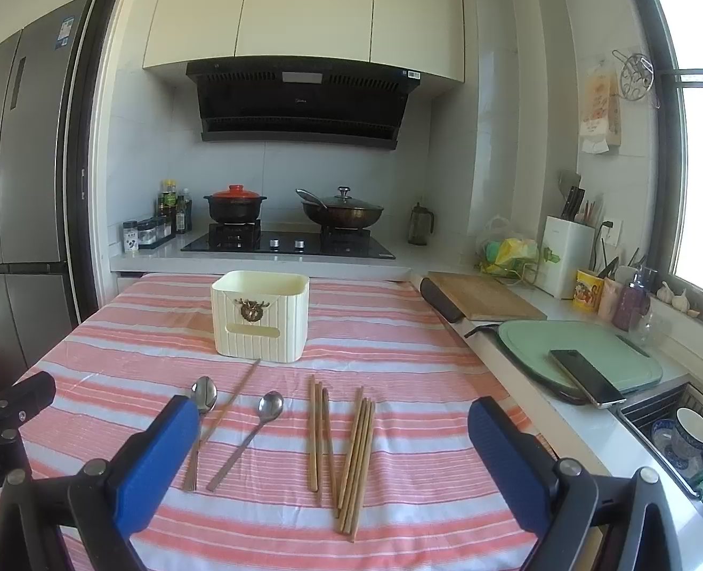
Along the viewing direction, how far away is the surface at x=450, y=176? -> It's 125 cm away.
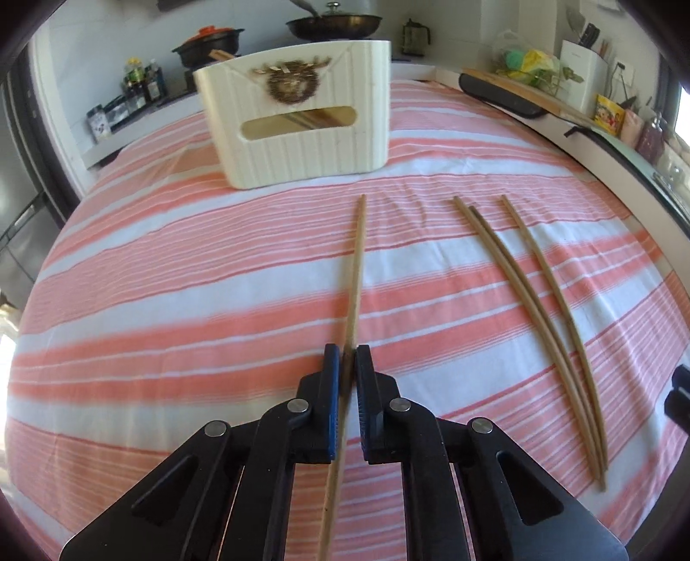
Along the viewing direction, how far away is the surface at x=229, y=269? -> It's 17 cm away.
